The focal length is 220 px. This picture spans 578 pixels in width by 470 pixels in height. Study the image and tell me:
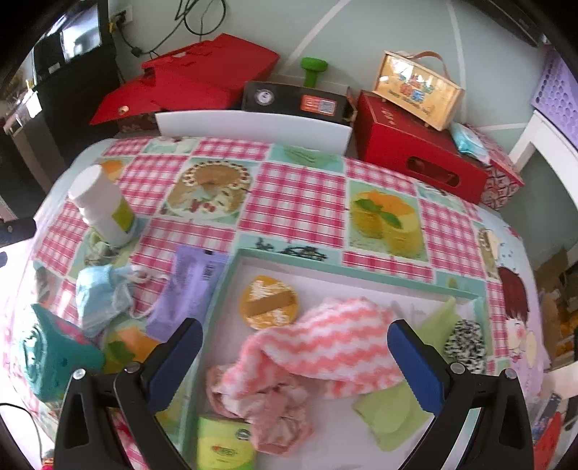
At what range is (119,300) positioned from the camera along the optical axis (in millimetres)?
172

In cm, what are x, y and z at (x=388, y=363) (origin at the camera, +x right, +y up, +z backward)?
(6.5, -7.4, -12.9)

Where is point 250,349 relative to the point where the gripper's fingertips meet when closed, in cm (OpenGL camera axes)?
(-2.9, -2.5, -0.4)

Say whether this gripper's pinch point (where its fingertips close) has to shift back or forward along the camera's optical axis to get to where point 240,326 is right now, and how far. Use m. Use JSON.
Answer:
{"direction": "forward", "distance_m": 0.060}

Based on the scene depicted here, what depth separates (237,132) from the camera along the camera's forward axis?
0.358 m

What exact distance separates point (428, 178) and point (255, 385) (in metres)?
0.479

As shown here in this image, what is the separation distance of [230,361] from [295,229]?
0.156 metres

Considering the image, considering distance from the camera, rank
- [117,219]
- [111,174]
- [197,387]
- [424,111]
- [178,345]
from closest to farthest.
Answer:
[178,345] → [197,387] → [117,219] → [111,174] → [424,111]

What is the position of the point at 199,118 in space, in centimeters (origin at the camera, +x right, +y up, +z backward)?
(-17.9, 26.2, -34.1)

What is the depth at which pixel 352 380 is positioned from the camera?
0.127m

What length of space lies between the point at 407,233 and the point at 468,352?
0.169 meters

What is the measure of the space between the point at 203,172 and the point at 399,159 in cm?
36.0

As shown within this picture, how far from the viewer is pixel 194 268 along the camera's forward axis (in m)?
0.202

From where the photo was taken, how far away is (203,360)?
0.159 meters

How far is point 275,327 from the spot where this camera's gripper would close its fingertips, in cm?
3.5

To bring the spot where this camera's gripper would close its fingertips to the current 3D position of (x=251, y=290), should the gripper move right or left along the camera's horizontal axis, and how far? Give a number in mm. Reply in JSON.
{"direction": "left", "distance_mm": 37}

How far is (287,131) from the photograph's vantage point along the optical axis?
0.347 m

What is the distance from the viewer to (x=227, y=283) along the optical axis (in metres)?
0.195

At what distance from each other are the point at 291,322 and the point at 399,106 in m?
0.565

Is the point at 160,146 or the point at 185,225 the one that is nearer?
the point at 185,225

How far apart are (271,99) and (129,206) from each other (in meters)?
0.279

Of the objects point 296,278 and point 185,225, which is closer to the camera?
point 296,278

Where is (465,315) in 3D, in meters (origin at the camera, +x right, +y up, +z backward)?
(0.214, -0.076, -0.207)

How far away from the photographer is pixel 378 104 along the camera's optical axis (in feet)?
1.333

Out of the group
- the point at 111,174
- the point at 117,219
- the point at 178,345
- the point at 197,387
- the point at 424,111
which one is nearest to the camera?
the point at 178,345

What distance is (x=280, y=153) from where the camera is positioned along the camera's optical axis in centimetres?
31.3

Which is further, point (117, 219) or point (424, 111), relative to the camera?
point (424, 111)
